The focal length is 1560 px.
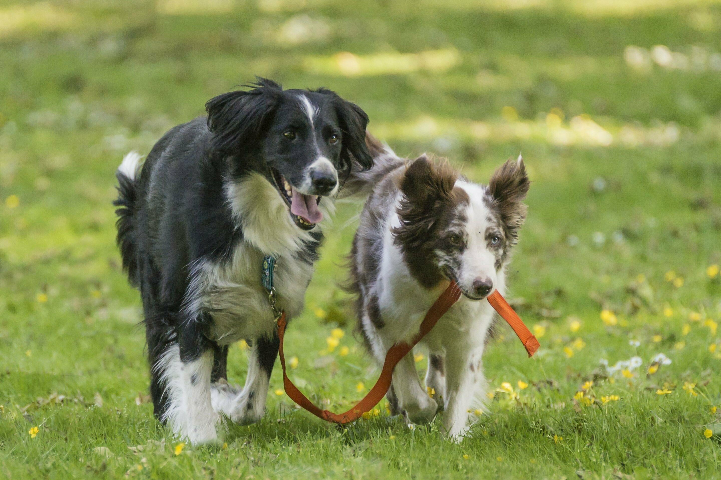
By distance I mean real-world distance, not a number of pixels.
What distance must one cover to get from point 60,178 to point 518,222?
1353cm

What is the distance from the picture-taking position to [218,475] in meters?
6.72

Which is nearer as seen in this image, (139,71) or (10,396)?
(10,396)

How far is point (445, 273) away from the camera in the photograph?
26.9ft

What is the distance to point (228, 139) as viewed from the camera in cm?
789

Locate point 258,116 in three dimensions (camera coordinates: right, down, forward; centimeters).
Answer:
(-51, -62, 784)

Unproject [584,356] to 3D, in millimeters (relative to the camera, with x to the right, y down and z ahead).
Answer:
(1588, 831, 11078)

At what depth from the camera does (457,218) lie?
812 centimetres

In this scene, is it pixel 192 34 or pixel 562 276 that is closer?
pixel 562 276

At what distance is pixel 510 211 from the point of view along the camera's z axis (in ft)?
27.9

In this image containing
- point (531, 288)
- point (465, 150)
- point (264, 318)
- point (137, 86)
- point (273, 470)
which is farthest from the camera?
point (137, 86)

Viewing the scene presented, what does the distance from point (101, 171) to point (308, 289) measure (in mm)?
7074

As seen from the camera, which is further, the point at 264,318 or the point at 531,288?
the point at 531,288

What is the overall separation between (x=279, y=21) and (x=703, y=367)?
2512cm

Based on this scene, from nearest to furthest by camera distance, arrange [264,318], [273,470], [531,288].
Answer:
[273,470]
[264,318]
[531,288]

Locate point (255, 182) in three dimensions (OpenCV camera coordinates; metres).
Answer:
(-0.54, -0.30, 8.05)

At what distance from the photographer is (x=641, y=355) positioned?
10.9 m

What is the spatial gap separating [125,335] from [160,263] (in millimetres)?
4404

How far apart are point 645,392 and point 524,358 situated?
7.70 feet

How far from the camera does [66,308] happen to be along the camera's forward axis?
537 inches

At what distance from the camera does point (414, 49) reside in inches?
1208

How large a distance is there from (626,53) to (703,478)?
2265 centimetres

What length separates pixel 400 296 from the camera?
8719 mm
